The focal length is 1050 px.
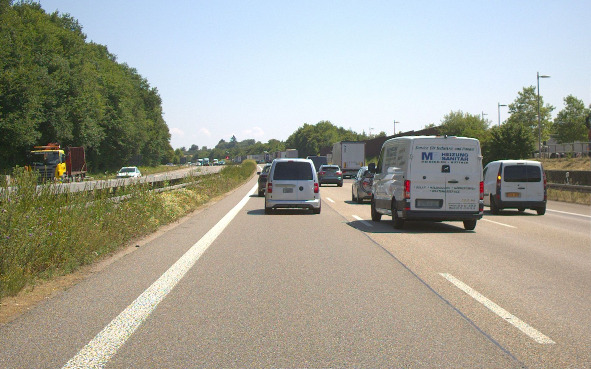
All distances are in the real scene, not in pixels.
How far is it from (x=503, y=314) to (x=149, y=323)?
377 centimetres

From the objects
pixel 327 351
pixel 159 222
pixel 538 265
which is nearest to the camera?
pixel 327 351

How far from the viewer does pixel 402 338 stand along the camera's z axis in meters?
9.61

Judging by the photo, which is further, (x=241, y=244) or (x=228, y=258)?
(x=241, y=244)

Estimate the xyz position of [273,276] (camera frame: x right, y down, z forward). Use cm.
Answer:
(-28, 133, 1476)

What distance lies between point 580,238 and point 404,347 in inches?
610

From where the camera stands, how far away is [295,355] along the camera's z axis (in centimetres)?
865

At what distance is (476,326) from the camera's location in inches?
409

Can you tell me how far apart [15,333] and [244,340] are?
2129mm

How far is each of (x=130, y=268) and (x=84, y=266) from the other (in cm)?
69

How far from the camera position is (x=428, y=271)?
15693mm

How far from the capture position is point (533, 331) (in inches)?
397

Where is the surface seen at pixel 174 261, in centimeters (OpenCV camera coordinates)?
(-192, 129, 1695)

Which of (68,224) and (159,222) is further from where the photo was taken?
(159,222)

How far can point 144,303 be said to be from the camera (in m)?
11.8

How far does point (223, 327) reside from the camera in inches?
402

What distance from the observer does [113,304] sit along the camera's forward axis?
11.7 meters

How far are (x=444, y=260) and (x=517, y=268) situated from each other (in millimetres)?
1432

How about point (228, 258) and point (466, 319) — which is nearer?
point (466, 319)

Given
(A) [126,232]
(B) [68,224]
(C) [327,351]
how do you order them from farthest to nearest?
(A) [126,232] > (B) [68,224] > (C) [327,351]

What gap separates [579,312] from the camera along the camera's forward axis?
11.5 meters

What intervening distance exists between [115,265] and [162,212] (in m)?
8.68

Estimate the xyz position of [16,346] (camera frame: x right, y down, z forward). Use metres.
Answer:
(-2.37, 1.41, 9.04)
